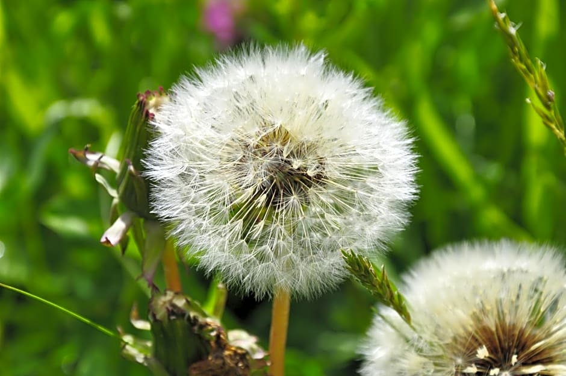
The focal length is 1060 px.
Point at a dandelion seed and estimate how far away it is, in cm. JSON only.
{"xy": [280, 169], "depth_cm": 17.3}
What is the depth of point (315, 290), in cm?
16.4
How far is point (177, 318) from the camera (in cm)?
17.0
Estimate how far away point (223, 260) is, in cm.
16.5
